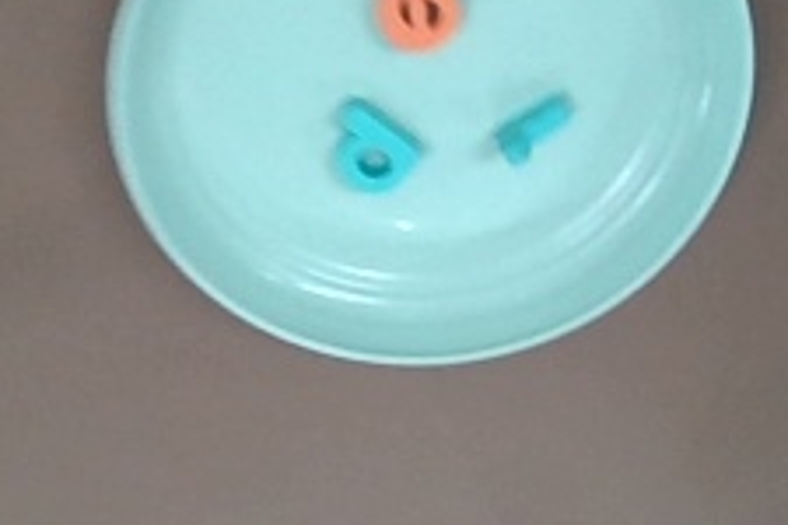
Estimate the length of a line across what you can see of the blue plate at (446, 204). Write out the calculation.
Physical size ≈ 19.6 cm
Edge pixels: (110, 75), (751, 75)
Size in pixels = 751 - 110 = 641 px
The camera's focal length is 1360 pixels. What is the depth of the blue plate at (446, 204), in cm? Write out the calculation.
Depth = focal length · physical size / size in pixels = 1360 · 19.6 / 641 = 41.6 cm
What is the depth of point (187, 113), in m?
0.43
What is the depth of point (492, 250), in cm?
46.7
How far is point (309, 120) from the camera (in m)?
0.44
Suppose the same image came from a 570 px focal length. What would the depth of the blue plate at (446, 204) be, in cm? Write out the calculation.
Depth = focal length · physical size / size in pixels = 570 · 19.6 / 641 = 17.4 cm
